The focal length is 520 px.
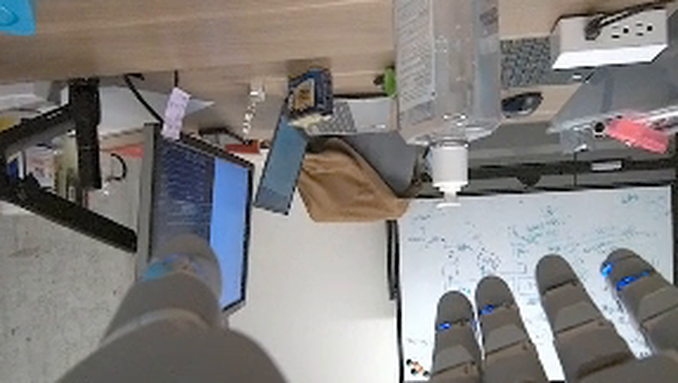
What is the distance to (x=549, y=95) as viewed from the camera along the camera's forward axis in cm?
122.7

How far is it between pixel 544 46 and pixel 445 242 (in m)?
1.50

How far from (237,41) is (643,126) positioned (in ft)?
4.97

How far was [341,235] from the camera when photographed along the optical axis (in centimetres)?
263.1

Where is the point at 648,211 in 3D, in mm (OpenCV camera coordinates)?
(1308, 77, 2076)

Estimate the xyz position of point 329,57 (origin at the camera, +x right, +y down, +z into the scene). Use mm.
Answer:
(-9, -206, 939)

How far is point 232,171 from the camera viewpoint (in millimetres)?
1378

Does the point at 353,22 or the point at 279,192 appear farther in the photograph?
the point at 279,192

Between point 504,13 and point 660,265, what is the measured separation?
1.83 meters

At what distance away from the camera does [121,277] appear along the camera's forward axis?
1.99 meters

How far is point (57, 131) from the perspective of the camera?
102.6cm

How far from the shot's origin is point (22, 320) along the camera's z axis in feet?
5.00

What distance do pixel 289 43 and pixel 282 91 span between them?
0.40 metres

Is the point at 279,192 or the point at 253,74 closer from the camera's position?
the point at 253,74

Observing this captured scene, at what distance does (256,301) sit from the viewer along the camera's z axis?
2720mm

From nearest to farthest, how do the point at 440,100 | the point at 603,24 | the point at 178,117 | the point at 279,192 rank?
the point at 440,100 → the point at 603,24 → the point at 178,117 → the point at 279,192

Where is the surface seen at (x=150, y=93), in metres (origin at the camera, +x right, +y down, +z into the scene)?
(-0.383, -0.179, 1.173)

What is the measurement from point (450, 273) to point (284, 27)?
1700 millimetres

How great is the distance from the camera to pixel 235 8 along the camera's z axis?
69.1 cm

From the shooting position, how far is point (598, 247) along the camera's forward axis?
2105 mm

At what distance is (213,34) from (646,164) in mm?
1981

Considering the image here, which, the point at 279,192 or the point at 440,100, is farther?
the point at 279,192

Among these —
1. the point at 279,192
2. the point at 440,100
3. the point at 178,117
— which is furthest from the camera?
the point at 279,192
